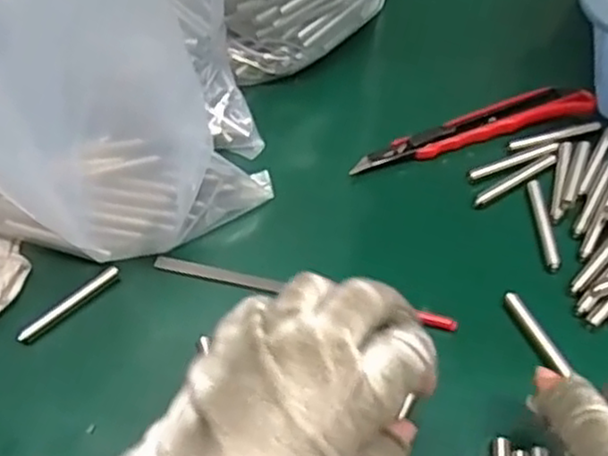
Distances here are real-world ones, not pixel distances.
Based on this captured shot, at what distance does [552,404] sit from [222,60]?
270mm

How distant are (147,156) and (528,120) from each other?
0.228 m

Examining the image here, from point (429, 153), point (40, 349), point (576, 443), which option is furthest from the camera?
point (429, 153)

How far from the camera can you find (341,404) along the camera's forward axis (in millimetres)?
235

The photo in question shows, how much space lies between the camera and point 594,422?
262mm

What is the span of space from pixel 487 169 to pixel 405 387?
0.198 metres

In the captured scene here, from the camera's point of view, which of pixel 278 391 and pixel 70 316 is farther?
pixel 70 316

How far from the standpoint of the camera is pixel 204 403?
9.80 inches

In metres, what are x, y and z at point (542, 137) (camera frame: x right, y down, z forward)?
(0.143, -0.054, 0.426)

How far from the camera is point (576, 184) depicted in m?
0.398

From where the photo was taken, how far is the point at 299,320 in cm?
25.8

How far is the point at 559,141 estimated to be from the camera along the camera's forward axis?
422 millimetres

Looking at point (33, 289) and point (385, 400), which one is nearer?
point (385, 400)

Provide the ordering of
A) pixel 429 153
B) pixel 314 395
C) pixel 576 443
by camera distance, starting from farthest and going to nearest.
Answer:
pixel 429 153
pixel 576 443
pixel 314 395

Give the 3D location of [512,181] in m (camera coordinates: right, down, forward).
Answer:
(0.119, -0.027, 0.405)

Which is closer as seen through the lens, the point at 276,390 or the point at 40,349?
the point at 276,390

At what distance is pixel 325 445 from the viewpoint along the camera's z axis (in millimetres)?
227

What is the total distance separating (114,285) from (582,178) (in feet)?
0.873

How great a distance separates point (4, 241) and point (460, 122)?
0.892 ft

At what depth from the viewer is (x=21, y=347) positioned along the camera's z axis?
14.04 inches

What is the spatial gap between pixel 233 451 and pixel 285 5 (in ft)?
0.931

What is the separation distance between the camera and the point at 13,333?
1.189 ft

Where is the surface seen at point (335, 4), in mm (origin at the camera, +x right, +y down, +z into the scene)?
(20, -139, 441)
